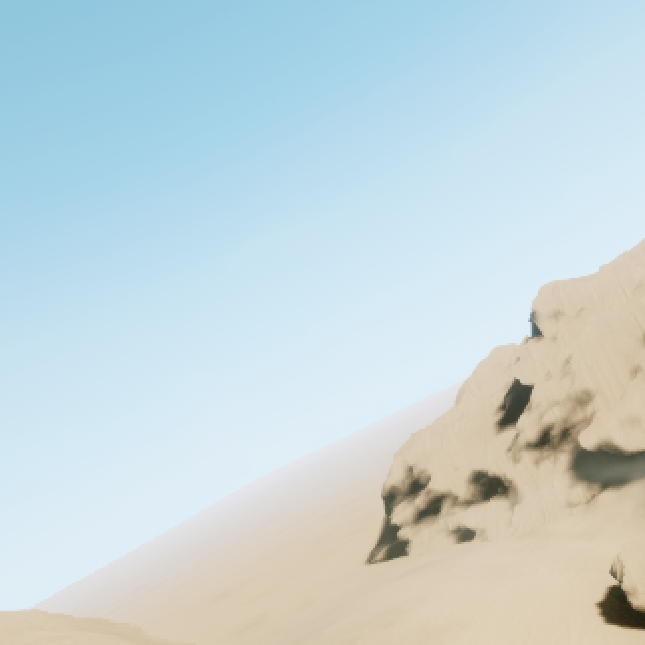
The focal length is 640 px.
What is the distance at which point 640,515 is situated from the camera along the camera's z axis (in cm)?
5576

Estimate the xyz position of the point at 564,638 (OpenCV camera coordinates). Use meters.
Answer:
(15.13, 19.91, 35.65)

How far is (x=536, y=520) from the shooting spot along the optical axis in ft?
228

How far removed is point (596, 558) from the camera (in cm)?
4875

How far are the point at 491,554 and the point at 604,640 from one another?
1175 inches

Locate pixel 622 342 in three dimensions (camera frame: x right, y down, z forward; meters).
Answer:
(37.43, 2.59, 73.75)

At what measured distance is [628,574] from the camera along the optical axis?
115 ft

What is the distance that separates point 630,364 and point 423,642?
1876 inches

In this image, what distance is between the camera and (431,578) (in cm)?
6050

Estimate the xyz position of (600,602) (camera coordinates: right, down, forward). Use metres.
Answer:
(19.28, 19.58, 39.38)

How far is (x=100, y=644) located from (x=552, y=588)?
3158 centimetres

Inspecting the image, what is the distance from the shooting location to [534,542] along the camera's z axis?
2458 inches

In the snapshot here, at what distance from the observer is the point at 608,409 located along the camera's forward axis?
2800 inches

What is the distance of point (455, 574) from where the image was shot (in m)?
57.7

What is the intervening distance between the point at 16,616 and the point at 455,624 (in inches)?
1102

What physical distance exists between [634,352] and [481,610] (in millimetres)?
44066

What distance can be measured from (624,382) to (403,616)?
42.3 m

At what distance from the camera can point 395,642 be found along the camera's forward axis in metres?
44.2
